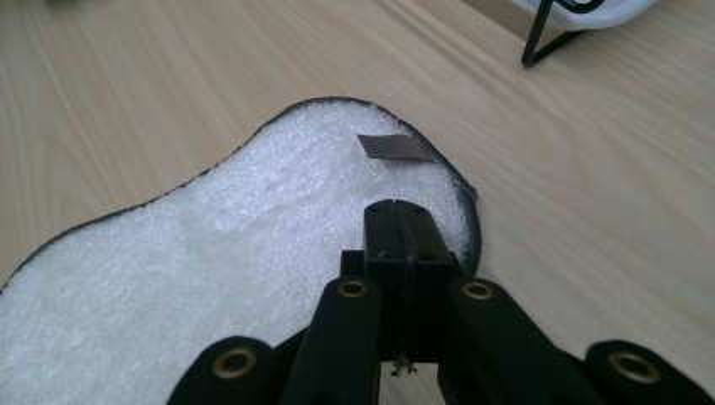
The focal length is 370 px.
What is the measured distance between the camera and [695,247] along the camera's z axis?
0.118m

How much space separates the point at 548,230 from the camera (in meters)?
0.126

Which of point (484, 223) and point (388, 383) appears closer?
point (388, 383)

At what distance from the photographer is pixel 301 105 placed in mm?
160

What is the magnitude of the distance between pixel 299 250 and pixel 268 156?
4.2 centimetres

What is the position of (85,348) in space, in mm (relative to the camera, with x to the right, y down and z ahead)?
(-81, 44, 109)

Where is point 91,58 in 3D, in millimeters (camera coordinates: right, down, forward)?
(-149, -81, 204)

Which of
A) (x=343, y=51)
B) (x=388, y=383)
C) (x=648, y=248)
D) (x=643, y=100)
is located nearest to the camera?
(x=388, y=383)

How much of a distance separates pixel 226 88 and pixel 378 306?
15.1cm

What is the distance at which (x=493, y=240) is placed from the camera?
0.127m

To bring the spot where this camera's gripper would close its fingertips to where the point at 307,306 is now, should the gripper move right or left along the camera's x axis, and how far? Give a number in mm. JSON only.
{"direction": "left", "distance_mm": 22}

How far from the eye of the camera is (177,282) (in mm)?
117

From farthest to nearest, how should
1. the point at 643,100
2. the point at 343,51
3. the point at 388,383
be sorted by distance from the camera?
1. the point at 343,51
2. the point at 643,100
3. the point at 388,383

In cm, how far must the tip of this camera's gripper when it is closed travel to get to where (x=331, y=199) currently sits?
2.8

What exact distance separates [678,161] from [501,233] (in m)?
0.071

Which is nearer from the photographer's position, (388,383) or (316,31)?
(388,383)

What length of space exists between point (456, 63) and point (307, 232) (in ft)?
0.342

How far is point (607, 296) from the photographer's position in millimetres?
114

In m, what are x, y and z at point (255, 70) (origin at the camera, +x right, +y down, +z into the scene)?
(-0.050, -0.066, 0.182)

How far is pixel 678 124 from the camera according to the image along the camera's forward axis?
138 millimetres

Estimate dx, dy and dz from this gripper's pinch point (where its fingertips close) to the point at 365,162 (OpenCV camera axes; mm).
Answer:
(-6, -21, 27)

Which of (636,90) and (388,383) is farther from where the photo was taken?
(636,90)

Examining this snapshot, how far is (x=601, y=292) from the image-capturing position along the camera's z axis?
4.53 inches

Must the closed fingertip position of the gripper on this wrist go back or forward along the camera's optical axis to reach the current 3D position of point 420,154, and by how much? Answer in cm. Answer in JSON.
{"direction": "forward", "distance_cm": 2.7}

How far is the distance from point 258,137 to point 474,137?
0.287ft

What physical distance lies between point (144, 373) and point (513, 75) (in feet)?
0.575

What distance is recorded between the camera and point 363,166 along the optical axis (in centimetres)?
13.8
